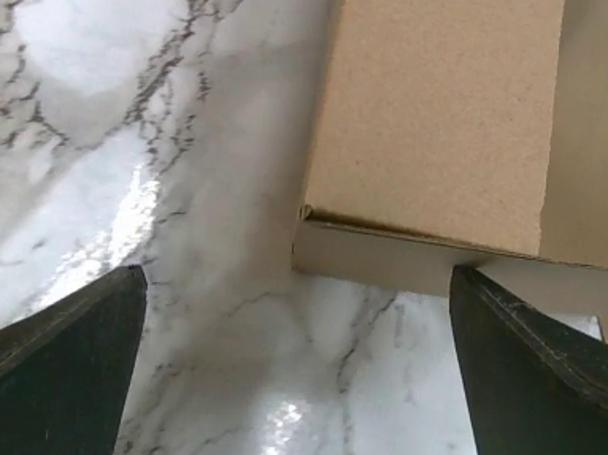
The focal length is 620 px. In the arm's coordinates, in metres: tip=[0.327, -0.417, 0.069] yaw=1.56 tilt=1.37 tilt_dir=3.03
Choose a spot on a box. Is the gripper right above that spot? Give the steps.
Box: pixel (492, 137)
Spot straight below the gripper: (295, 282)
Offset right in the image ≈ 0.024 m
Offset up in the image ≈ 0.020 m
Image right, in the arm's axes = (cos(yaw), sin(yaw)) = (cos(1.56), sin(1.56)) = (0.011, 1.000)
Image up, in the arm's axes = (-sin(yaw), cos(yaw)) = (-1.000, 0.011)
Move = offset right × image right + offset up × image up = 0.024 × (0.011, 1.000) + 0.020 × (-1.000, 0.011) = (-0.020, 0.024) m
Goal = tip + move = (0.327, -0.417) + (-0.020, 0.024) = (0.307, -0.393) m
Distance to move = √((-0.020)² + 0.024²) = 0.031 m
Lined up (within 0.02 m)? 0.031 ≥ 0.02, so no
